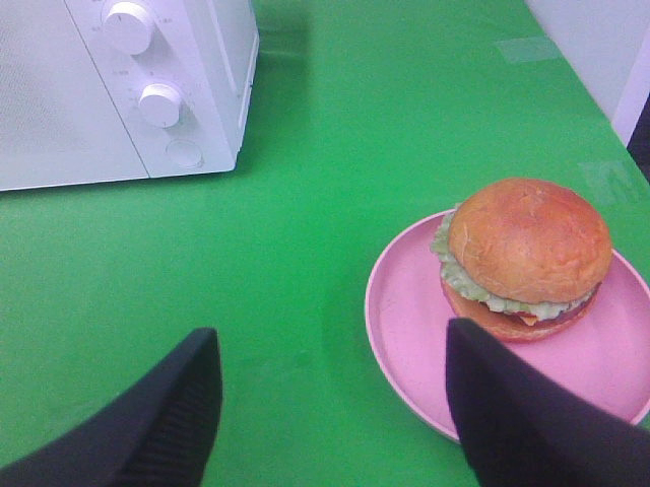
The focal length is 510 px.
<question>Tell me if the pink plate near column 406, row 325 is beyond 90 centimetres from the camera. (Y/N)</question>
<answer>N</answer>
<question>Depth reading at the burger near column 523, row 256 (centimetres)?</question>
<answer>about 33.3 centimetres</answer>
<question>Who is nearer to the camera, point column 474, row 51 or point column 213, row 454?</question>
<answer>point column 213, row 454</answer>
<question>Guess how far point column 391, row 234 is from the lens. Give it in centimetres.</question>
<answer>about 47.1 centimetres</answer>
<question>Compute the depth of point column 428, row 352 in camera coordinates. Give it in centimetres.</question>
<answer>about 38.6 centimetres</answer>
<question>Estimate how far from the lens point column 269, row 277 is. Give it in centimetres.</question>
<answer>about 45.0 centimetres</answer>
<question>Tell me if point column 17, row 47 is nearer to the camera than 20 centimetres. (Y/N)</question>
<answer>N</answer>
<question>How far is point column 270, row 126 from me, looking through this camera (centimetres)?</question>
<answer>about 59.9 centimetres</answer>
